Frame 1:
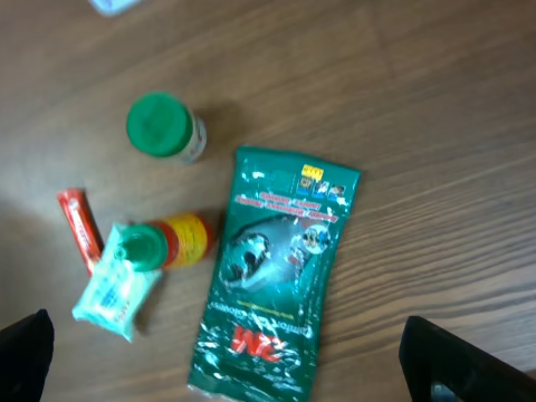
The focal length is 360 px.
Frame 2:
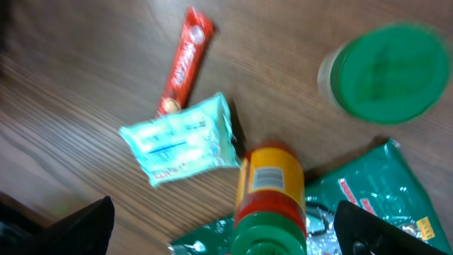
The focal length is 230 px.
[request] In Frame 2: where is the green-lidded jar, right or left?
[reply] right
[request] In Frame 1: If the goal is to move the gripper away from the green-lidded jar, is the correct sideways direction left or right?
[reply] right
